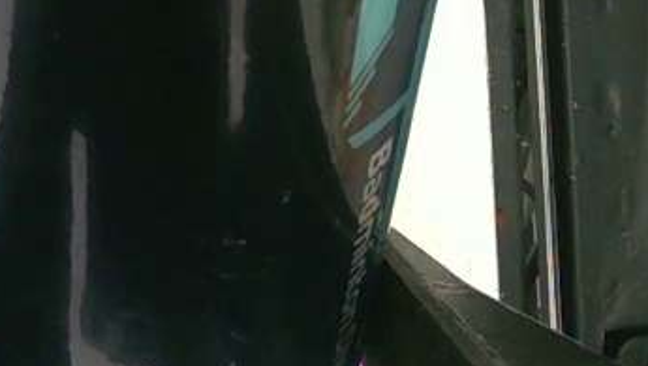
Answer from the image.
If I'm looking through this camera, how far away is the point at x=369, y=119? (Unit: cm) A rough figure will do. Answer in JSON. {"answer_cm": 10}
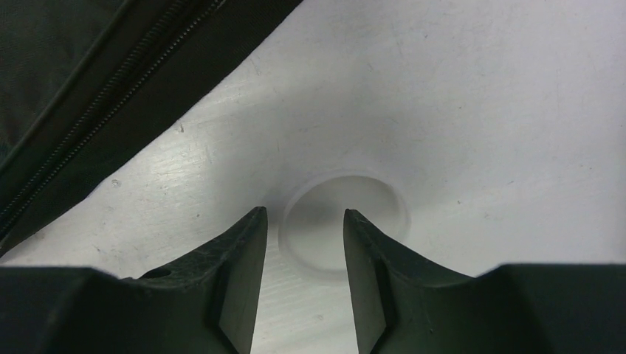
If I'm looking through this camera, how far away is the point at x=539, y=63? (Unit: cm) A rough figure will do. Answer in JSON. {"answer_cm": 14}
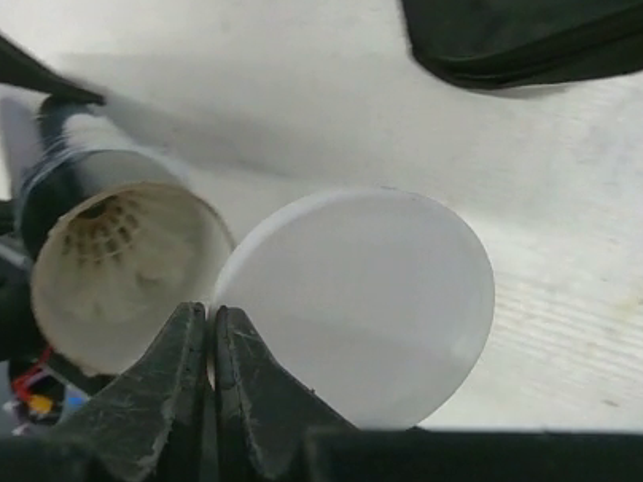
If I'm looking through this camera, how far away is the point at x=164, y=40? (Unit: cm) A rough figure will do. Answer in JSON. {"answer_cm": 48}
